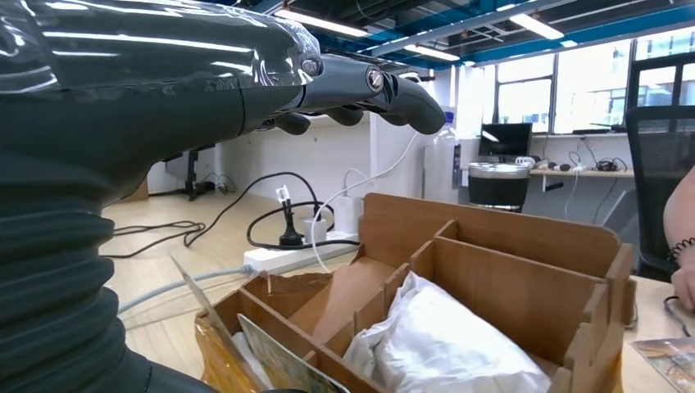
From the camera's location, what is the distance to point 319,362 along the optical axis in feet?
0.573

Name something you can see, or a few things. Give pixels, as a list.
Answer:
- white plastic bag (442, 348)
- box (508, 270)
